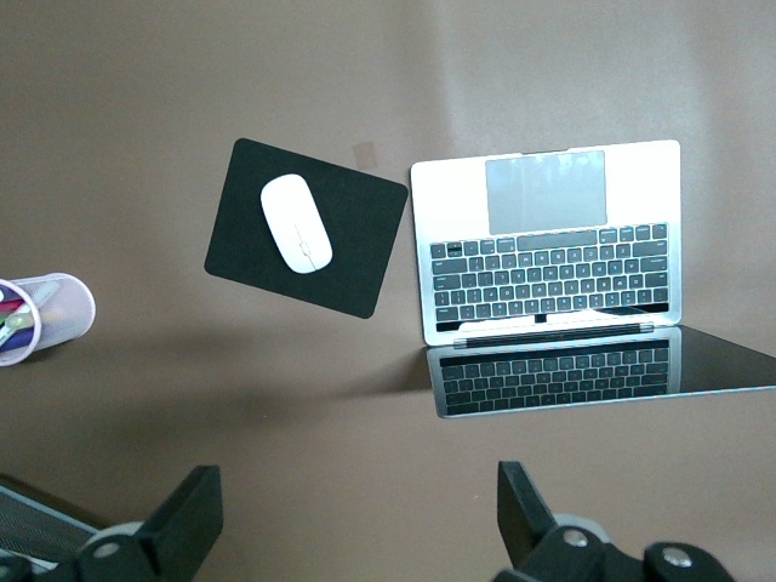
Query: Quick one: the silver laptop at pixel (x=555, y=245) relative to the gripper fingertips, in m, axes x right, y down, z forward?
Result: (0.198, -0.120, 0.371)
Query: Give me the position of the mouse, taking the gripper's closed fingertip point as the reference, in m along the camera axes (x right, y down, z forward).
Result: (-0.099, -0.152, 0.356)
